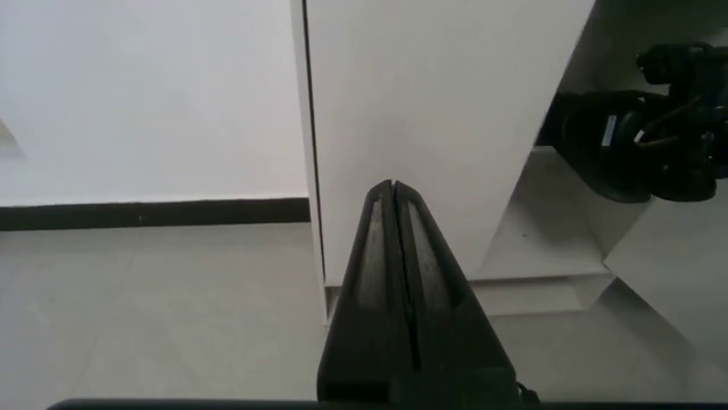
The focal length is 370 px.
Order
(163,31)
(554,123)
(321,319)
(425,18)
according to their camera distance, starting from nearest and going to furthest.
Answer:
(425,18), (554,123), (163,31), (321,319)

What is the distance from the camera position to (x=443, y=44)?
0.276 meters

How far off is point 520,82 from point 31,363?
0.730 m

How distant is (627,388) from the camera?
54.4 cm

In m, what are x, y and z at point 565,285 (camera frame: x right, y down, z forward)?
(0.359, 0.131, 0.636)

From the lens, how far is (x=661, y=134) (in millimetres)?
314

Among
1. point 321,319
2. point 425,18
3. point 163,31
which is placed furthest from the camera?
point 321,319

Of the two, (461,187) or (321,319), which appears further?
(321,319)

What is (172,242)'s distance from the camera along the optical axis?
0.659m

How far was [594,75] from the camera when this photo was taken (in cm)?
54.5

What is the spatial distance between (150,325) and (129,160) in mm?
265

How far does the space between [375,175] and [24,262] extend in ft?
2.167

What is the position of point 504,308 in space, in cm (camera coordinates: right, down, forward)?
(24.0, 16.3, 61.1)

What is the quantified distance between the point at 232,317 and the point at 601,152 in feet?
1.781

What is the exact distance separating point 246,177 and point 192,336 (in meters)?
0.267

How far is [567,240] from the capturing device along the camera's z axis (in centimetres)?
56.3

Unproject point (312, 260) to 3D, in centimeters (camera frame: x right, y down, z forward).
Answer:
(-8.6, 8.8, 65.1)

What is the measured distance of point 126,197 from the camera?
63.4 centimetres

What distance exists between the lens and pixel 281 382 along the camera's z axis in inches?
20.71

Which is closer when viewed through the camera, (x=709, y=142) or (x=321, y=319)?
(x=709, y=142)

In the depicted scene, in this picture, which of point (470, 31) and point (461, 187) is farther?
point (461, 187)

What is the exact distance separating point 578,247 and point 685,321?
15.3cm

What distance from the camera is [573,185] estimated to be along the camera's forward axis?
61.8 cm
